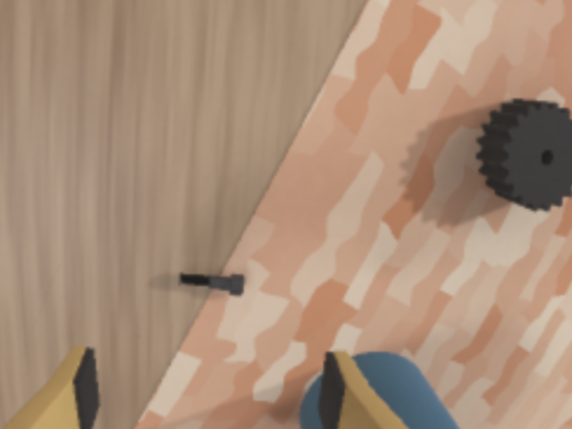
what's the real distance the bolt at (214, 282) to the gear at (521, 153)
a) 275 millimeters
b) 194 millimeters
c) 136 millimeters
c
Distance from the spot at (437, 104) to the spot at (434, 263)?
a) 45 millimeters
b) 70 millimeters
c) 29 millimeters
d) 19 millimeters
b
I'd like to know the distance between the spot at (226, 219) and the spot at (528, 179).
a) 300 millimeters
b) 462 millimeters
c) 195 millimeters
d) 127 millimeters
d
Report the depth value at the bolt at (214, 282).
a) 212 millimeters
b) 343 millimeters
a
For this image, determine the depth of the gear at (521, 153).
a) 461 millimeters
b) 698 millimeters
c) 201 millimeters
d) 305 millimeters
c
